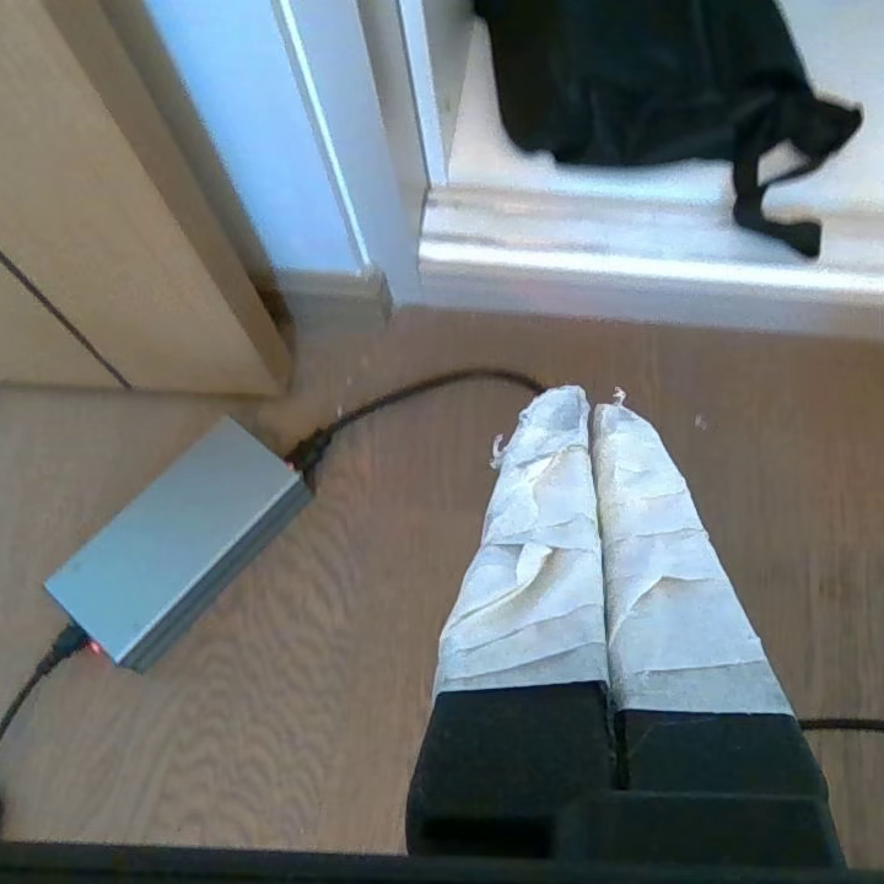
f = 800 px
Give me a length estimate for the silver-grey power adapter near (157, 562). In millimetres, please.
218 mm
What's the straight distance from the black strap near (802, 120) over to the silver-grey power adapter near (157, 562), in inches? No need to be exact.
29 in
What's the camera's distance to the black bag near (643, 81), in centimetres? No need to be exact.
78 cm
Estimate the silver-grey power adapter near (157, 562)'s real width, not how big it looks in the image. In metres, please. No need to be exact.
0.11 m
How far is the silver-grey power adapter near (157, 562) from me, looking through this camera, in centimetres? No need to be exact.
69 cm
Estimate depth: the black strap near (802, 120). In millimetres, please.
782 mm
